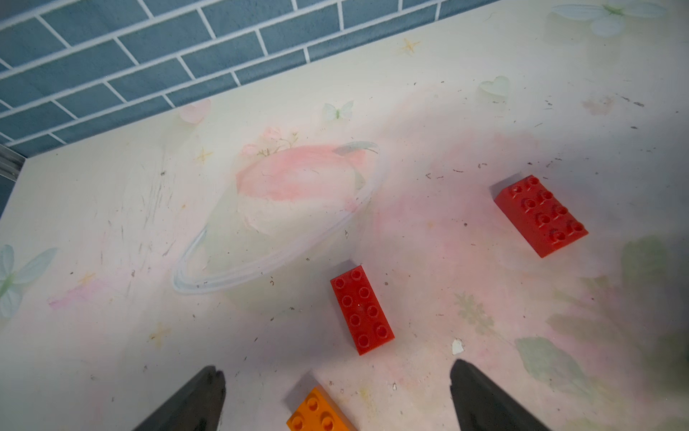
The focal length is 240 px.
Scanning the picture right to left like Arabic text, which would you reach first, the red lego at <544, 222> or the orange lego at <319, 415>?

the red lego

Does the red lego at <544, 222> fall inside the right half of the frame?

yes

